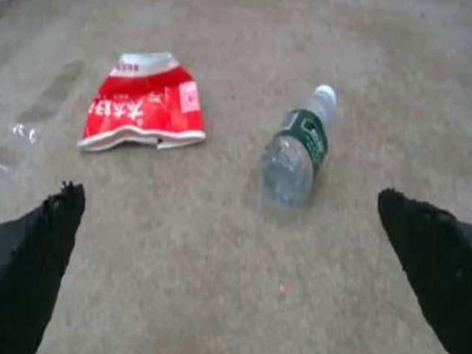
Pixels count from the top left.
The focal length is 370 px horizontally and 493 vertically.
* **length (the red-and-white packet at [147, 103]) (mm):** 147
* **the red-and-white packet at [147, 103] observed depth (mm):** 487
